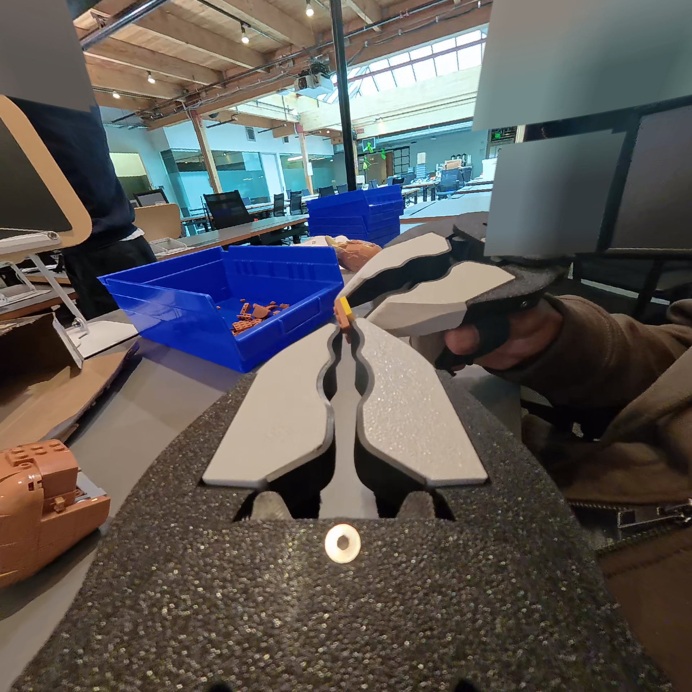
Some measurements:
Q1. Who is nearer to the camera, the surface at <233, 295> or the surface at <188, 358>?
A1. The surface at <188, 358> is closer to the camera.

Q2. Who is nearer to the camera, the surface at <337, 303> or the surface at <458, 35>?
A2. The surface at <337, 303> is closer to the camera.

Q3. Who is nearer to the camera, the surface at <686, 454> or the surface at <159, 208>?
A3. The surface at <686, 454> is closer to the camera.

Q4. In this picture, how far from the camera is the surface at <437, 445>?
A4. Its depth is about 7.1 centimeters.

